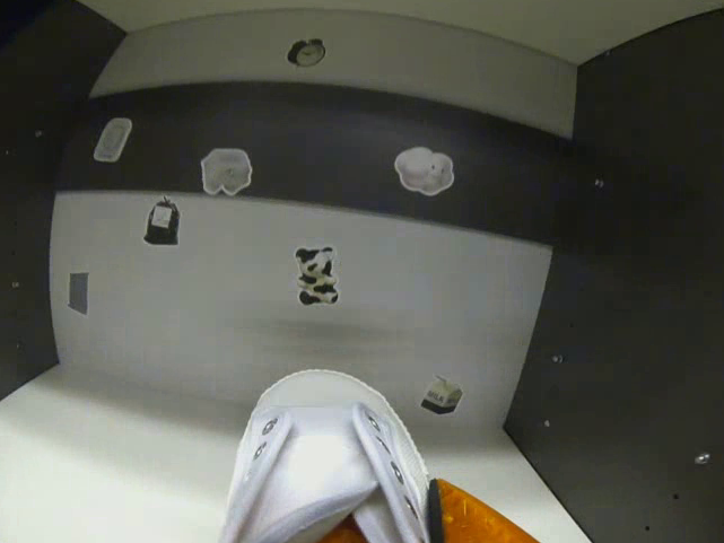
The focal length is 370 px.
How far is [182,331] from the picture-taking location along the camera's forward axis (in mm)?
291

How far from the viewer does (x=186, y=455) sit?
0.221 meters

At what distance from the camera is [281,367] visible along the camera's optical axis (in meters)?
0.299

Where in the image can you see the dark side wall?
(707,266)

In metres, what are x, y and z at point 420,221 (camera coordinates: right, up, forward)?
(0.046, 0.046, 0.284)

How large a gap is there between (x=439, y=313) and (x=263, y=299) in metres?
0.148

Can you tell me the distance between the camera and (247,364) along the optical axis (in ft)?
0.976

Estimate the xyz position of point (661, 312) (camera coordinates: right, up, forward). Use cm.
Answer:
(16.7, -2.1, 15.0)

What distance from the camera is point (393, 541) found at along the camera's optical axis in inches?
3.10

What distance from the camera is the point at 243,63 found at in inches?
10.19

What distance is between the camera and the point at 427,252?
288 mm

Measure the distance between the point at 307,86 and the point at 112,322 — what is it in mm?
298

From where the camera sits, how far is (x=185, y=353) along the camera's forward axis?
0.294 metres

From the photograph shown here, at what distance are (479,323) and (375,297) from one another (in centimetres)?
9.5

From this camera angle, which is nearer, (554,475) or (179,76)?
(554,475)

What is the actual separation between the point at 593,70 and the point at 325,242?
12.15 inches

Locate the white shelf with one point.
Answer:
(64,470)

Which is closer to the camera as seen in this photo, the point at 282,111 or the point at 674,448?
the point at 674,448

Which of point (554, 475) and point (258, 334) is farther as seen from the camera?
point (258, 334)
